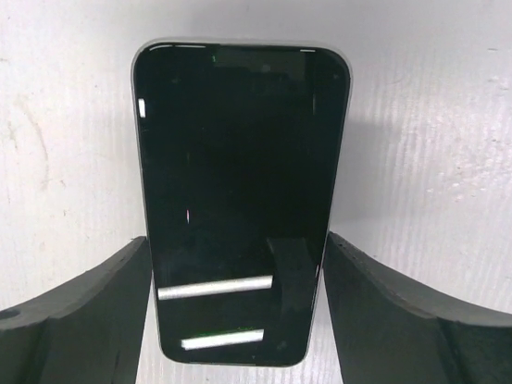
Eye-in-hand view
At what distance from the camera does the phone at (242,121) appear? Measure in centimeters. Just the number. 12.2
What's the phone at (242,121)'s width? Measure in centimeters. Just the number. 7.1
